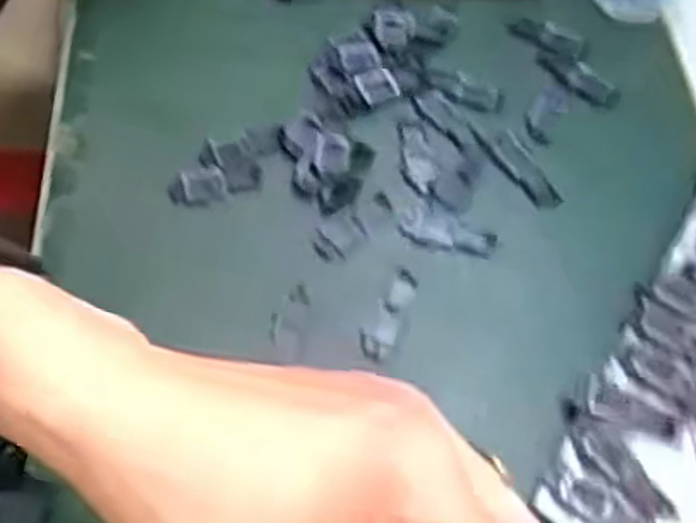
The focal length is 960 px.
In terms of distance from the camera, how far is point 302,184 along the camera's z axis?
0.420 metres

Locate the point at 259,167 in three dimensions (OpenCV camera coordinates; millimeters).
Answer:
(-40, -42, 423)

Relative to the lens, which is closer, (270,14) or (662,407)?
(662,407)

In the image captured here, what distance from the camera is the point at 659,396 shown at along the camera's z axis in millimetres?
383

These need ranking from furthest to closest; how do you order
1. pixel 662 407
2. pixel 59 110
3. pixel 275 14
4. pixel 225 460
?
pixel 275 14, pixel 59 110, pixel 662 407, pixel 225 460

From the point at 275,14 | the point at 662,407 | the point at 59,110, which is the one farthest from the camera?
the point at 275,14

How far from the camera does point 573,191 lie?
0.430 m

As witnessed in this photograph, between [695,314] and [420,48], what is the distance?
0.170 metres

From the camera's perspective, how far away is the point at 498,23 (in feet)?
1.594

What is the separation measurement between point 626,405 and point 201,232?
0.176m

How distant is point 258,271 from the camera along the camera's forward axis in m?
0.398

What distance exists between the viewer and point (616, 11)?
0.494 metres

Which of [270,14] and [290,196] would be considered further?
[270,14]

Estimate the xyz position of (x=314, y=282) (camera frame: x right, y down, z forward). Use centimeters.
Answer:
(-1.5, 0.7, 39.9)

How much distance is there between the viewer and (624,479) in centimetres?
36.5

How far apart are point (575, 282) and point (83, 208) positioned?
8.08 inches

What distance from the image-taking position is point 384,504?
9.43 inches

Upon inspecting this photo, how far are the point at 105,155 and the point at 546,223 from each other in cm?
19.3

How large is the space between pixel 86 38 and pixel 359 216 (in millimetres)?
161

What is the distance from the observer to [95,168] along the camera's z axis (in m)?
0.412

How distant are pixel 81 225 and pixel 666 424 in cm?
23.9

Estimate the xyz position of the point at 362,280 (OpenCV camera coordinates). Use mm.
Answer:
(5, 6, 401)
